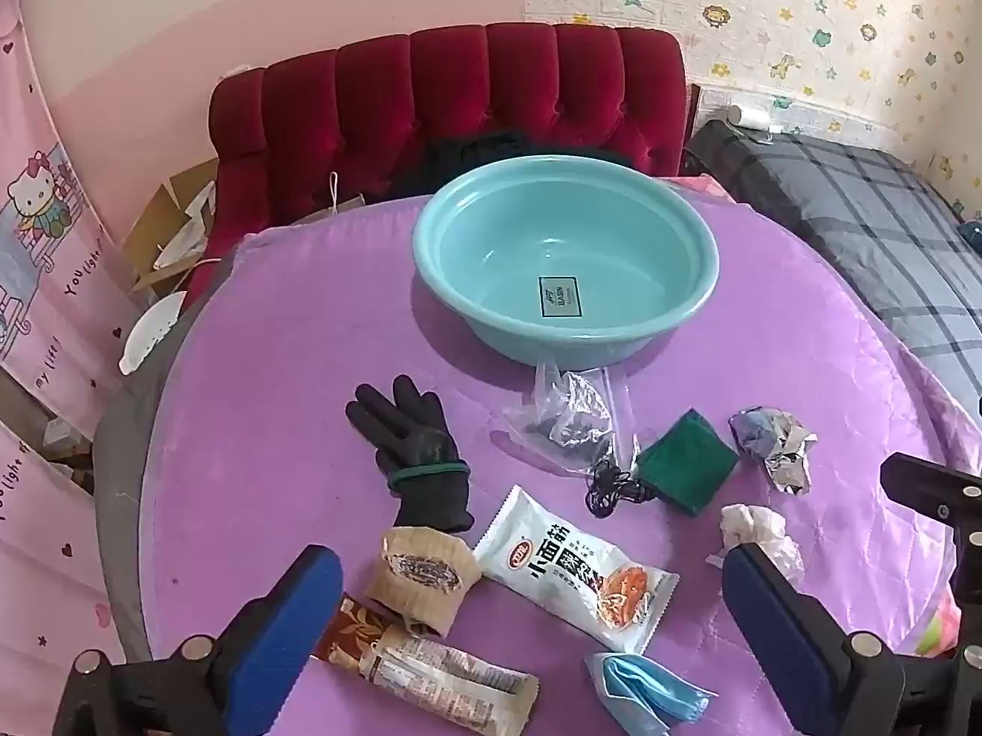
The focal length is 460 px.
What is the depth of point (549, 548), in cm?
30.9
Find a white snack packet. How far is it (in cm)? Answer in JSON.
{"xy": [534, 552], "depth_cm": 30.9}
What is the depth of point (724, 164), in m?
1.119
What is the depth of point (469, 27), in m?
0.811
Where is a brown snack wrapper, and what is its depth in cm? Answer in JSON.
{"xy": [489, 699], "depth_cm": 26.6}
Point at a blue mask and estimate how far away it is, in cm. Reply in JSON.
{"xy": [641, 693], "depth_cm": 25.4}
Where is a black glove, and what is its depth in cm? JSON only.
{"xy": [410, 437], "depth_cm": 33.3}
